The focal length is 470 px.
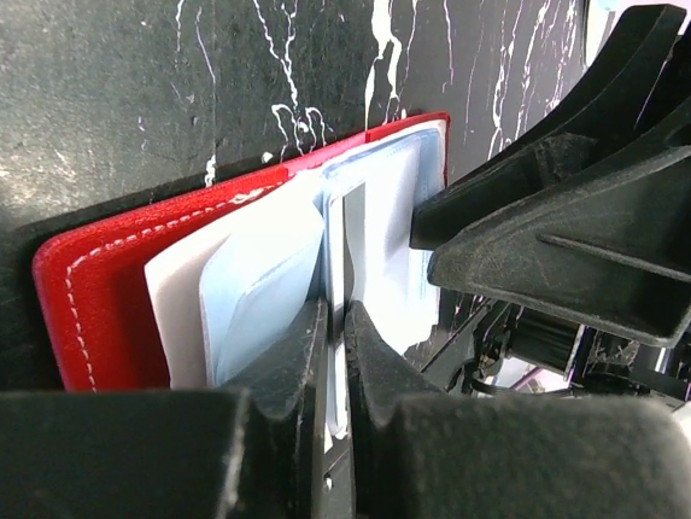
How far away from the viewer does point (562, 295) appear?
0.513ft

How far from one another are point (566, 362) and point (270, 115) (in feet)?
1.257

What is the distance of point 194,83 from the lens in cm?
9.2

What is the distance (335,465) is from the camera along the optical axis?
0.213 meters

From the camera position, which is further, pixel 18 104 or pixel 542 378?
pixel 542 378

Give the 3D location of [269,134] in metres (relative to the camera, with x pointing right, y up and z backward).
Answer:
(-0.018, 0.030, -0.114)

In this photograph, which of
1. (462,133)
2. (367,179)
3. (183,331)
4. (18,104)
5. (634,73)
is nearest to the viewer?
(18,104)

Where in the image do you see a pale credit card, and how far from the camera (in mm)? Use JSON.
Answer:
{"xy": [337, 241], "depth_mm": 136}

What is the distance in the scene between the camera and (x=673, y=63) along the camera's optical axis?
164 mm

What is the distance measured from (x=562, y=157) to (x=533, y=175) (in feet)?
0.039

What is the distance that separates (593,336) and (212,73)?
40.0 cm

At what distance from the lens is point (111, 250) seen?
3.24 inches

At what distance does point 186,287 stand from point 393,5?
4.26 inches

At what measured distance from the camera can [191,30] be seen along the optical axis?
0.088 m

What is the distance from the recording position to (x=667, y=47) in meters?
0.164

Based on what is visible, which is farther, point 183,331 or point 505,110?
point 505,110

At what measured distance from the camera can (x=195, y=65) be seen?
91mm

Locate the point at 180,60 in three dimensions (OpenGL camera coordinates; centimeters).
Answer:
(-3.1, 3.7, -8.8)
